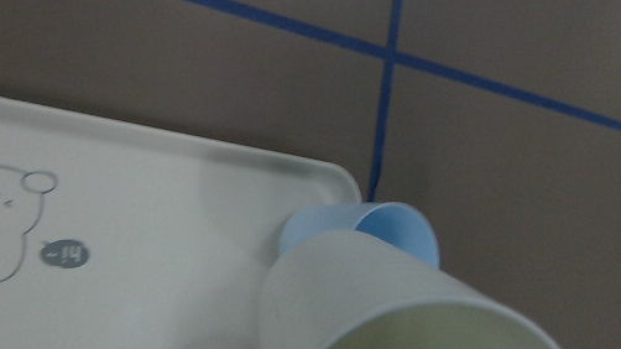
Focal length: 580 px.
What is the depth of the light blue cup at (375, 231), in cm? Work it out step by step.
Real size ~ 9.8 cm
Opposite edges: (285, 224), (434, 236)
Size in the image = sqrt((434 - 285)**2 + (236 - 224)**2) = 149 px
Depth = focal length * real size / size in the image = 580 * 9.8 / 149 = 38.1 cm
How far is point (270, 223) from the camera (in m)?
0.394
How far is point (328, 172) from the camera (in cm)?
41.3
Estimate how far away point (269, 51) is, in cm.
40.9
